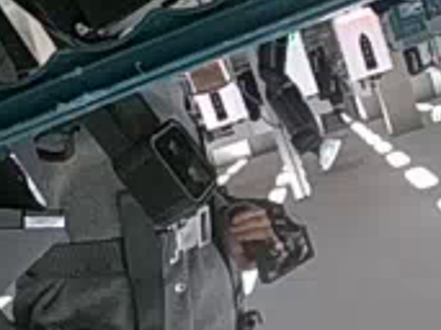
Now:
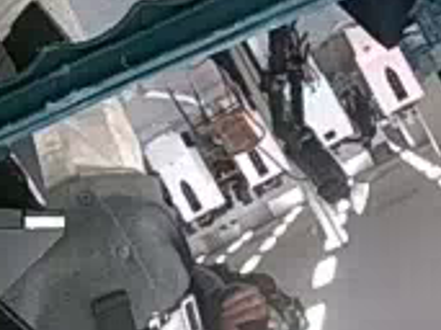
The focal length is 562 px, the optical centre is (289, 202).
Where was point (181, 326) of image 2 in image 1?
[194, 233]
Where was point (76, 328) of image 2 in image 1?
[98, 214]
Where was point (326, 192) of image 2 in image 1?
[299, 142]
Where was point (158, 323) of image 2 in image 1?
[175, 226]
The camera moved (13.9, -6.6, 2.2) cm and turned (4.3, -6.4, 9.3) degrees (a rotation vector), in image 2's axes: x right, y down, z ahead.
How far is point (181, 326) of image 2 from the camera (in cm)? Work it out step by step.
In image 1: (194, 233)
Lens distortion: small
With the camera's turn undone = (194, 233) rotated by (-4.3, 6.4, -9.3) degrees = (267, 285)
Disparity in x = 267 - 181 = 86 px
Pixels from centre = 267 - 289 = -22 px
Depth = (focal length × move right - pixels from centre × move ahead) / disparity = (562 × 13.9 - (-22) × 2.2) / 86 = (7811.8 - (-48.4)) / 86 = 7860.2 / 86 = 91.4 cm
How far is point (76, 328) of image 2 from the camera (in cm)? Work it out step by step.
In image 1: (98, 214)
Lens distortion: small
With the camera's turn undone = (98, 214) rotated by (-4.3, 6.4, -9.3) degrees = (172, 280)
Disparity in x = 172 - 76 = 96 px
Pixels from centre = 172 - 289 = -117 px
Depth = (focal length × move right - pixels from centre × move ahead) / disparity = (562 × 13.9 - (-117) × 2.2) / 96 = (7811.8 - (-257.4)) / 96 = 8069.2 / 96 = 84.1 cm
